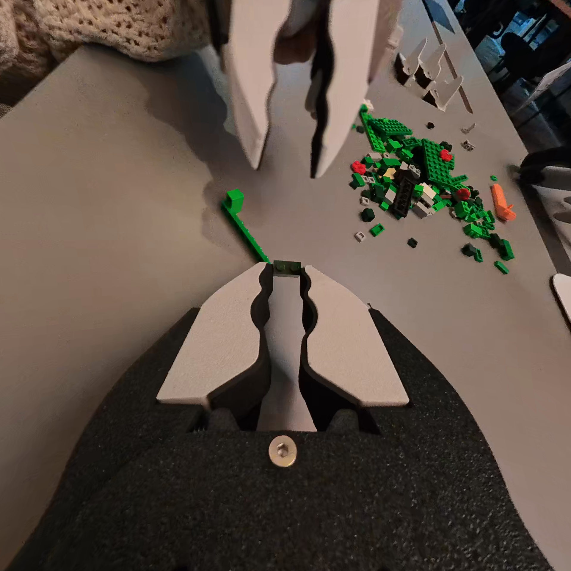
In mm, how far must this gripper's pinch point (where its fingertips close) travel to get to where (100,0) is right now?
250

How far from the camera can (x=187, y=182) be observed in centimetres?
17.9

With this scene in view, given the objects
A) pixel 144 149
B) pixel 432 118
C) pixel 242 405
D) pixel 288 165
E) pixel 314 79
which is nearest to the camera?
pixel 242 405

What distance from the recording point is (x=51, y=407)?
107 millimetres

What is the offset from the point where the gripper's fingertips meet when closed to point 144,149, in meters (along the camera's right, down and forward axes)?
(-0.105, -0.092, 0.034)

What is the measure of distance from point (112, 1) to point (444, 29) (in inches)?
41.81

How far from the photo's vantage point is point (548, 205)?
39.4cm

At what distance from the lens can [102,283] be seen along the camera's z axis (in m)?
0.134

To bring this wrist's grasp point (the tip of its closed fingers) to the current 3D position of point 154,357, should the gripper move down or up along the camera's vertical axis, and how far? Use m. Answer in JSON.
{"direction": "down", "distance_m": 0.032}

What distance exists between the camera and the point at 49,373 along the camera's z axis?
0.112m

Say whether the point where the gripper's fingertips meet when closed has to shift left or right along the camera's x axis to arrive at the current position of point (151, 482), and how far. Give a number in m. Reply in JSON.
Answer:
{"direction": "left", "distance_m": 0.025}

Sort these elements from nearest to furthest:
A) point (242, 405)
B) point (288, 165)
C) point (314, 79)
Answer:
point (242, 405), point (314, 79), point (288, 165)

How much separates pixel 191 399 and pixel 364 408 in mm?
45

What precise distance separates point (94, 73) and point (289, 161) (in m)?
0.168

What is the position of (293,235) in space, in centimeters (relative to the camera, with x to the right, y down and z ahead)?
(0.7, -4.0, 19.3)

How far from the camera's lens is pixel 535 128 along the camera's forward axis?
10.506 feet

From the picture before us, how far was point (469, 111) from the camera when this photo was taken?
53.8cm

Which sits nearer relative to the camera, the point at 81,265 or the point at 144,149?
the point at 81,265

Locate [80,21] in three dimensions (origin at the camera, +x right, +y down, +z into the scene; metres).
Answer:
(-0.160, -0.205, 0.186)

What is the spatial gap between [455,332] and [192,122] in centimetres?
29.1

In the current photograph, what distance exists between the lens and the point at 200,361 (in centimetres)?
7.3

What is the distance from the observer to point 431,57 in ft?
1.601

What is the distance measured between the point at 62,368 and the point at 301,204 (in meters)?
0.189

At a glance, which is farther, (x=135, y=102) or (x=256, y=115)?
(x=135, y=102)

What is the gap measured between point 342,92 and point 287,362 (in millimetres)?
160

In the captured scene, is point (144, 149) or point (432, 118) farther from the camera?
point (432, 118)

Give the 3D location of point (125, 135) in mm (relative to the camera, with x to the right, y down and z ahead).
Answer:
(-118, -111, 177)
